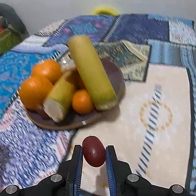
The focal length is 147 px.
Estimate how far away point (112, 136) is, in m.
0.208
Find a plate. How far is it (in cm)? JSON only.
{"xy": [115, 76], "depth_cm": 26.0}
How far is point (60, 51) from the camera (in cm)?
39.8
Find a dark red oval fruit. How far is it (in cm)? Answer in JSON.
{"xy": [93, 151], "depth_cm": 11.7}
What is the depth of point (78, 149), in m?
0.111
